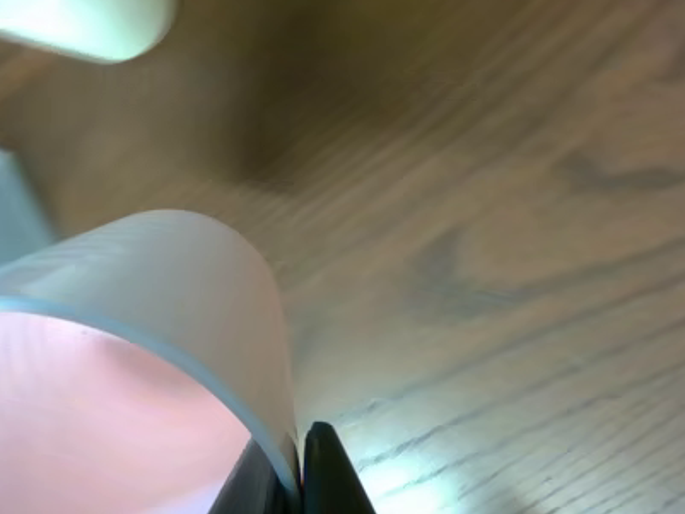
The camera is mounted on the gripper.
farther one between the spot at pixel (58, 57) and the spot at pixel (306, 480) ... spot at pixel (58, 57)
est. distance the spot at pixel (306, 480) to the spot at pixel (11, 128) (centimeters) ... 27.7
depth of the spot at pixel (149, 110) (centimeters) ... 26.1
